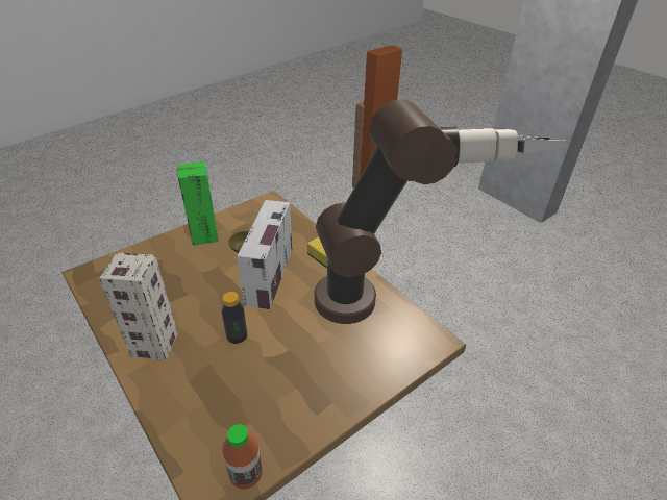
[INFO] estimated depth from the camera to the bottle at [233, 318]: 3.2 feet.
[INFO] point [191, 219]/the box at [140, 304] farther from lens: Point [191, 219].
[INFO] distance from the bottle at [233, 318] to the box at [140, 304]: 0.6 feet.
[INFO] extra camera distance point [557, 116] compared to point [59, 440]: 2.2 feet.
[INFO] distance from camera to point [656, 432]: 5.3 feet.
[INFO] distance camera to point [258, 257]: 3.3 feet.
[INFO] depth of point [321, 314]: 3.5 feet.
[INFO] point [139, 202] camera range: 8.6 feet.
